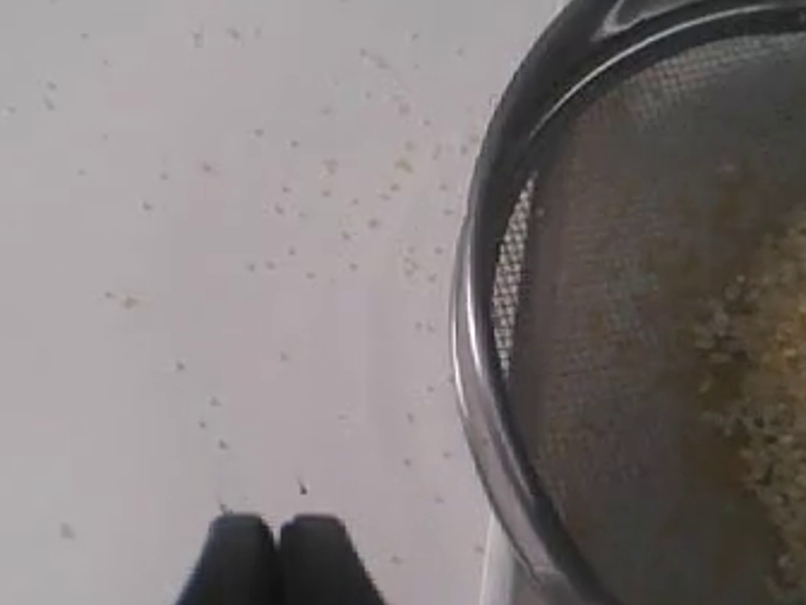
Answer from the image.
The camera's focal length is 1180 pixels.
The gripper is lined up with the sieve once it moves 0.14 m right and 0.02 m up.
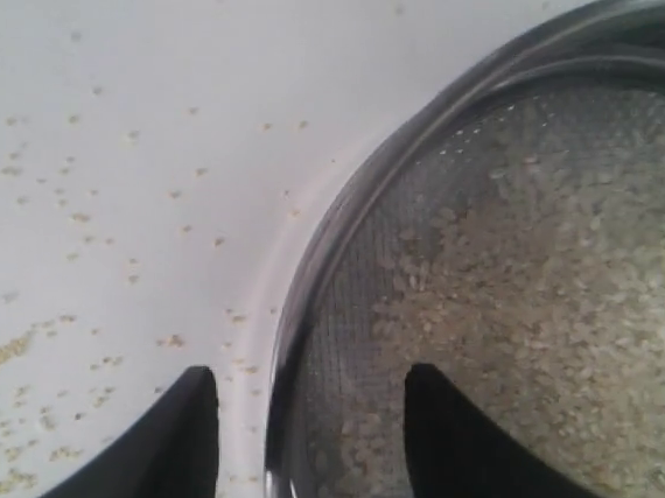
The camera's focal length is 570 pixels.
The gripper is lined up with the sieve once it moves 0.08 m right and 0.06 m up.
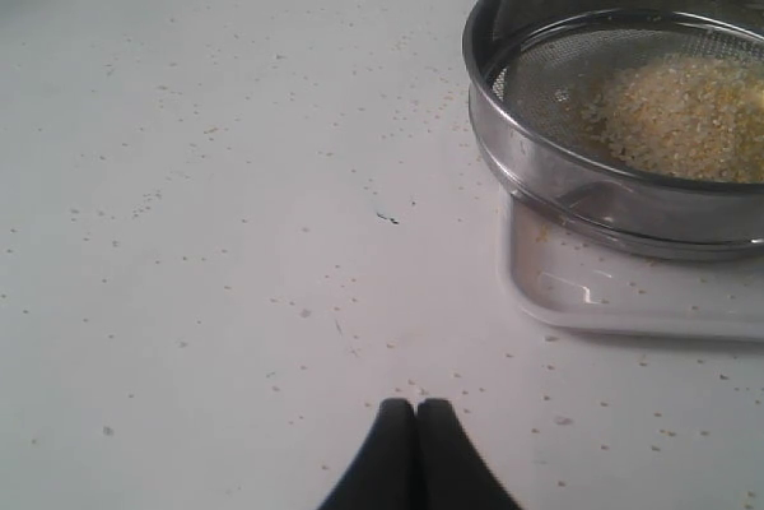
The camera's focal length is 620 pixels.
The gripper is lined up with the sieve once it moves 0.08 m right and 0.06 m up.
